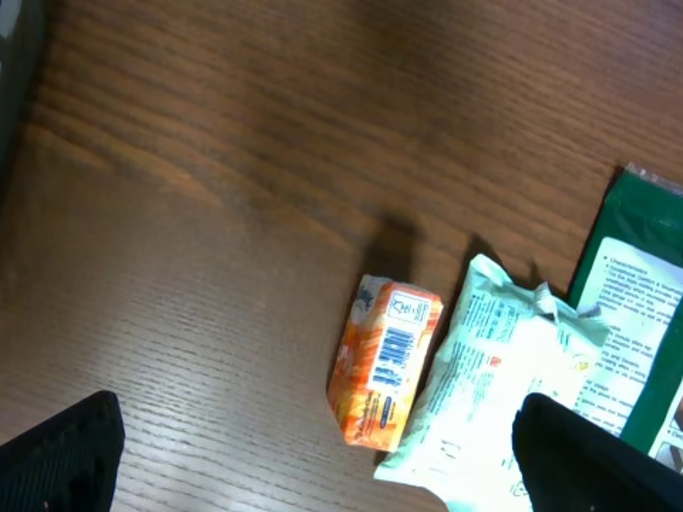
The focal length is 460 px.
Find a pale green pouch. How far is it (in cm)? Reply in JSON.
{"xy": [521, 347], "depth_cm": 23.4}
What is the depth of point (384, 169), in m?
0.255
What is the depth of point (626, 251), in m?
0.261
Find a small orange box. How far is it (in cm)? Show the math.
Location: (394, 312)
Endpoints: (354, 444), (404, 285)
Size in the image = √((404 − 354)² + (444 − 285)²) = 167 px
Physical size ≈ 7.4 cm
Depth = focal length × physical size / size in the image = 460 × 7.4 / 167 = 20.4 cm
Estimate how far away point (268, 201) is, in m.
0.249
